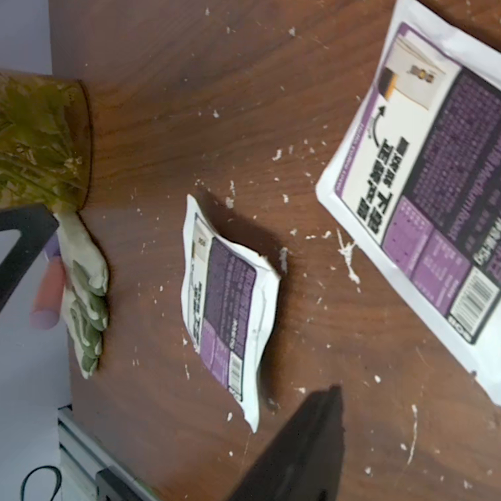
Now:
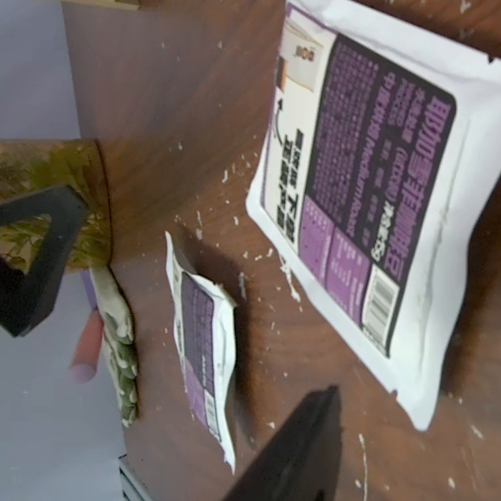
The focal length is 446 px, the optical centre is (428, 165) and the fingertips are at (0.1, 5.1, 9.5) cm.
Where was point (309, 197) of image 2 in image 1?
[407, 198]
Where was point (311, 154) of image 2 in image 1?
[415, 162]
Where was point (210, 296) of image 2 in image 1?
[252, 266]
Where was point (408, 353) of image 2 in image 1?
[495, 343]
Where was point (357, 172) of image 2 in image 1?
[470, 188]
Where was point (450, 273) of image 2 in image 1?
out of view
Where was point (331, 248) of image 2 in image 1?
[427, 246]
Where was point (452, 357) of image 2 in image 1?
out of view
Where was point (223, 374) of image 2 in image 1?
[257, 339]
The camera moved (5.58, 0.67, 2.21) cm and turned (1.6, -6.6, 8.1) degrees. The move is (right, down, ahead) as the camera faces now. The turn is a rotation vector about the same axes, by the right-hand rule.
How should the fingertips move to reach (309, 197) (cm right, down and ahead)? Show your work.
Match in image 1: (407, 198)
Lens distortion: small
Without the rotation = (407, 198) rotated by (-1.6, 6.6, -8.1) degrees = (464, 210)
Shift in x = 464 − 309 = 155 px
Pixels from centre = 464 − 428 = 36 px
Depth = (focal length × move right − pixels from centre × move ahead) / shift = (446 × 5.58 − 36 × 2.21) / 155 = (2488.68 − 79.56) / 155 = 2409.12 / 155 = 15.5 cm
Right of the camera = (x − centre x) × depth / focal length = (309 − 428) × 15.5 / 446 = -4.1 cm
Down from the camera = (y − centre y) × depth / focal length = (197 − 165) × 15.5 / 446 = 1.1 cm
Offset = (right, down, depth) − fingertips = (-4.1, 1.1, 15.5) − (0.1, 5.1, 9.5) = (-4.2, -4.0, 6.0) cm
Between the fingers? no
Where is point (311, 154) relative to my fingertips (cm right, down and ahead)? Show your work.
Match in image 1: (415, 162)
Lens distortion: small
Without the rotation = (415, 162) rotated by (-1.6, 6.6, -8.1) degrees = (467, 173)
Shift in x = 467 − 311 = 156 px
Pixels from centre = 467 − 428 = 39 px
Depth = (focal length × move right − pixels from centre × move ahead) / shift = (446 × 5.58 − 39 × 2.21) / 156 = (2488.68 − 86.19) / 156 = 2402.49 / 156 = 15.4 cm
Right of the camera = (x − centre x) × depth / focal length = (311 − 428) × 15.4 / 446 = -4.0 cm
Down from the camera = (y − centre y) × depth / focal length = (154 − 165) × 15.4 / 446 = -0.4 cm
Offset = (right, down, depth) − fingertips = (-4.0, -0.4, 15.4) − (0.1, 5.1, 9.5) = (-4.1, -5.5, 5.9) cm
Between the fingers? no
